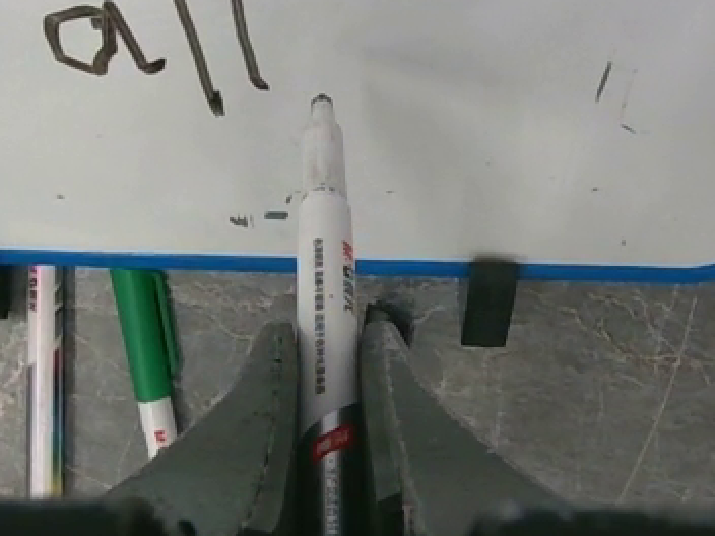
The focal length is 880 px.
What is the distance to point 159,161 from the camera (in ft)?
0.722

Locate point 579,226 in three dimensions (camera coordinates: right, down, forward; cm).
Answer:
(5.9, -1.1, 23.2)

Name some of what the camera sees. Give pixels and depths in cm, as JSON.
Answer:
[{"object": "white marker", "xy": [321, 238], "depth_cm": 13.4}]

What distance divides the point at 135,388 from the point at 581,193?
144 mm

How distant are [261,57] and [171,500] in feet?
0.448

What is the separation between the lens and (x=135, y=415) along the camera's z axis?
0.905ft

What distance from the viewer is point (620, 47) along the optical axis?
0.188m

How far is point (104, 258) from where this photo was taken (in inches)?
9.76

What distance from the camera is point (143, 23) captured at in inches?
7.38

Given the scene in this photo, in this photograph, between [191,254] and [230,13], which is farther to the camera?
[191,254]

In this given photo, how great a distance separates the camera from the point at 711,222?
0.745 ft

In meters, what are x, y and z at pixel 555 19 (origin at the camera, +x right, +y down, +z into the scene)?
(0.042, -0.052, 0.183)

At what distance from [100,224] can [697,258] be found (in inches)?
6.41

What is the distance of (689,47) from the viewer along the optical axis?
18.7 centimetres

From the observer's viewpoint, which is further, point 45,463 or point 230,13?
point 45,463

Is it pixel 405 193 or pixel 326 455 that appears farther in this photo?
pixel 405 193

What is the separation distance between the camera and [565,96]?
0.199m

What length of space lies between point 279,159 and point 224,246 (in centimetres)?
3.7
